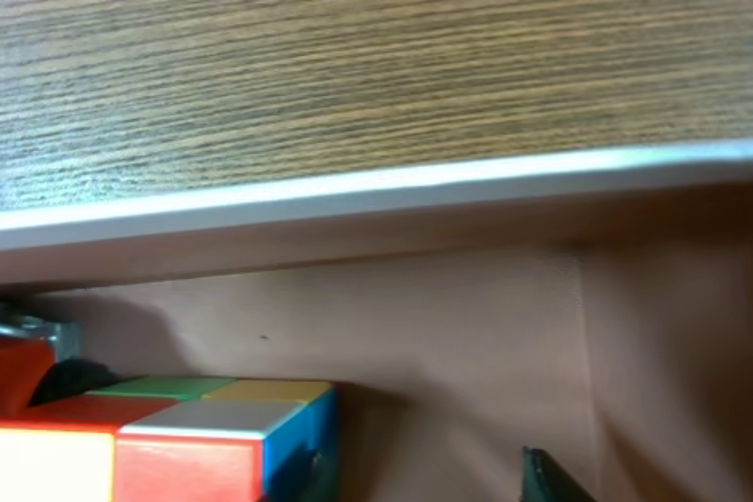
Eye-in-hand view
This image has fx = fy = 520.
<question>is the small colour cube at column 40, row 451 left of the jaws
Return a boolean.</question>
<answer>true</answer>
